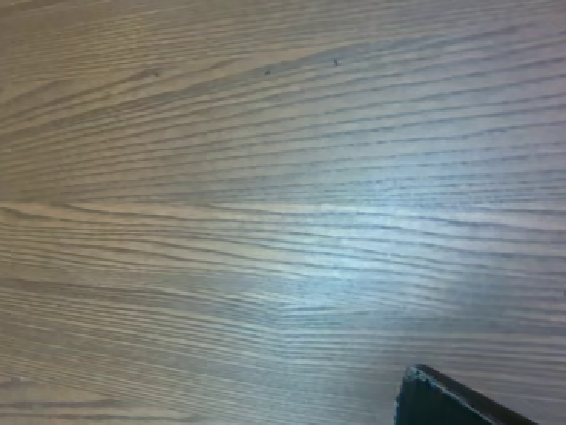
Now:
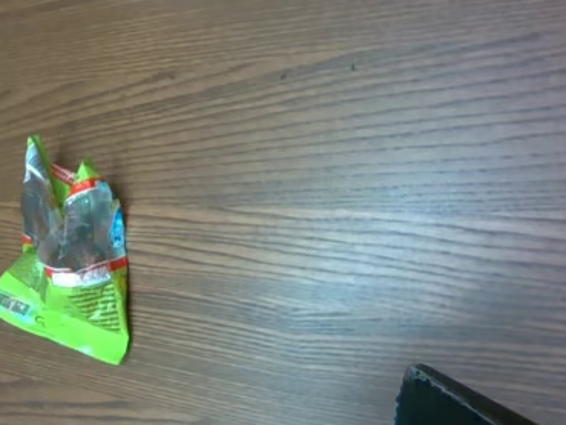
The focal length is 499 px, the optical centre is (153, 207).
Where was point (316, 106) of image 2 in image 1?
[300, 101]
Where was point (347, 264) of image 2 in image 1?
[332, 258]
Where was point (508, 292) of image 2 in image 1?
[491, 283]
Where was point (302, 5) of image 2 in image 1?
[285, 1]
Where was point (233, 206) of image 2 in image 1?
[219, 202]
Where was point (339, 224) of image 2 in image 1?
[324, 219]
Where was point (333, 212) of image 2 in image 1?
[318, 207]
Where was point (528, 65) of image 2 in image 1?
[507, 57]
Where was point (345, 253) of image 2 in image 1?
[331, 248]
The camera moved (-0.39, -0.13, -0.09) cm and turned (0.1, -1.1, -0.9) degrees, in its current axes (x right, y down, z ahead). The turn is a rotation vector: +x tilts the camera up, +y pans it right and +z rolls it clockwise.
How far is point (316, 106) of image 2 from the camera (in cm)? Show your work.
Match in image 1: (300, 101)
Lens distortion: small
Corrected for the turn = (300, 101) rotated by (-0.1, 1.1, 0.9) degrees = (312, 104)
Disparity in x = 312 - 316 = -4 px, too small to triangulate
Depth: about 38.1 cm
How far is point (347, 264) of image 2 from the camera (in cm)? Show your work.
Match in image 1: (332, 258)
Lens distortion: small
Corrected for the turn = (332, 258) rotated by (-0.1, 1.1, 0.9) degrees = (342, 262)
Disparity in x = 342 - 347 = -5 px, too small to triangulate
Depth: about 35.4 cm
